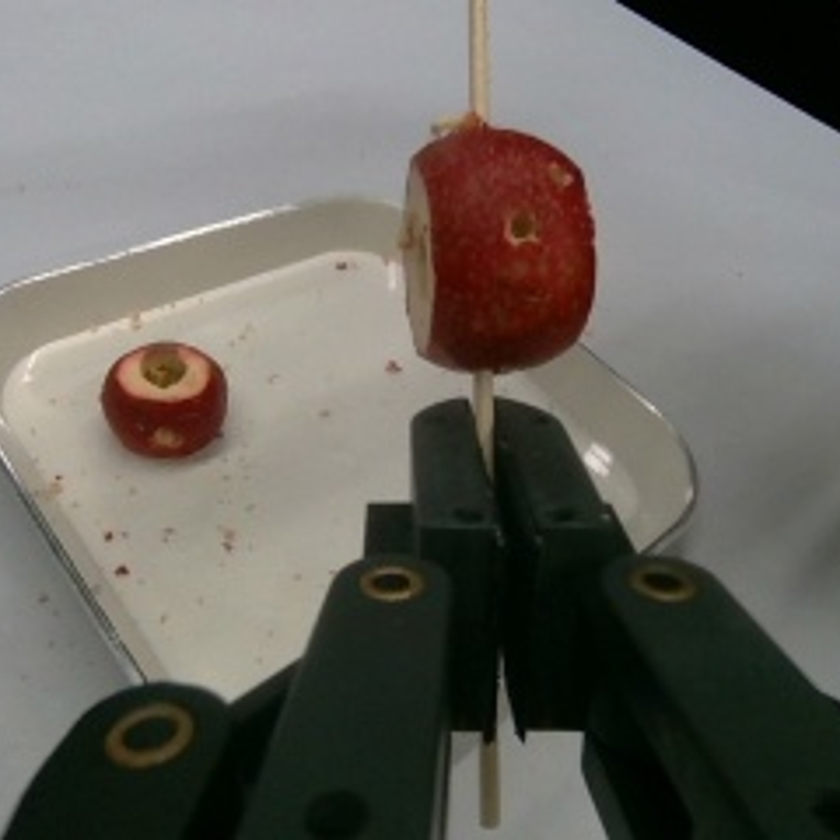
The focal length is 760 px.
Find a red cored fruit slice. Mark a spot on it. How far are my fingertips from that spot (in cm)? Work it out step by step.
Where the fingertips would meet: at (468, 463), depth ≈ 11.2 cm
Red cored fruit slice: at (166, 393), depth ≈ 17.7 cm
Ahead = object depth − fingertip depth = 17.7 − 11.2 = 6.5 cm
Right of the fingertips ≈ -6.4 cm
Down from the fingertips ≈ -1.2 cm
Total distance = √(ahead² + right² + down²) = √(6.5² + (-6.4)² + (-1.2)²) = 9.2 cm
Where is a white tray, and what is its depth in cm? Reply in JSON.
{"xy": [204, 540], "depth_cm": 17.4}
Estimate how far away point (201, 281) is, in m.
0.228
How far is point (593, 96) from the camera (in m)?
0.407
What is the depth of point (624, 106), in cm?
40.5
